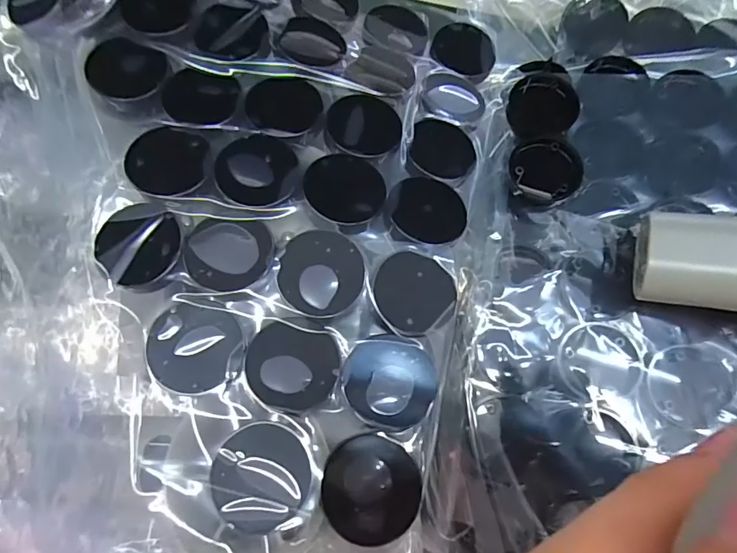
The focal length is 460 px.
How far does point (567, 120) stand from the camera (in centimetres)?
19.8

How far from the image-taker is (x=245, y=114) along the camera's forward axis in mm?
173

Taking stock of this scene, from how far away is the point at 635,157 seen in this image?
0.654 ft

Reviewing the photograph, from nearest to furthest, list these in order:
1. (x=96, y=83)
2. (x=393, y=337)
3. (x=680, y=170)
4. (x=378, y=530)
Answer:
(x=378, y=530) → (x=393, y=337) → (x=96, y=83) → (x=680, y=170)

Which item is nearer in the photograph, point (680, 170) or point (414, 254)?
point (414, 254)

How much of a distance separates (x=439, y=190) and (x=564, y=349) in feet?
0.263

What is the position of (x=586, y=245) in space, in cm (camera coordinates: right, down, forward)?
(9.1, -1.3, 19.1)

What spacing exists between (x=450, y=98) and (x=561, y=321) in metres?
0.105

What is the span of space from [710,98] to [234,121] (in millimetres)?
205

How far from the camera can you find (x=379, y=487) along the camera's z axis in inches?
5.29

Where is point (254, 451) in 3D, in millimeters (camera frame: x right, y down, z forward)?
(-33, 51, 134)

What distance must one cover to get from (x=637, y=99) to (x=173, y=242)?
0.205 m

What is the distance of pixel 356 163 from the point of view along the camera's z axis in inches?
6.67

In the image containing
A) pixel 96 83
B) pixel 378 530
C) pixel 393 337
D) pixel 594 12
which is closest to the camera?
pixel 378 530

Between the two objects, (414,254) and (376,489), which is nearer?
(376,489)

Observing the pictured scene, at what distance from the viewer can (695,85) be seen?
0.672 feet

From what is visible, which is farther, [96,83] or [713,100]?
[713,100]

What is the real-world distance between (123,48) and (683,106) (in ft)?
0.777

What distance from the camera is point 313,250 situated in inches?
6.05

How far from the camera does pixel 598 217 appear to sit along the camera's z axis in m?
0.193

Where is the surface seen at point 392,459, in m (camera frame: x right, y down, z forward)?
(0.007, 0.055, 0.138)

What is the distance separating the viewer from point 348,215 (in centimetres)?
15.9

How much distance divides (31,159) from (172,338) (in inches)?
6.10
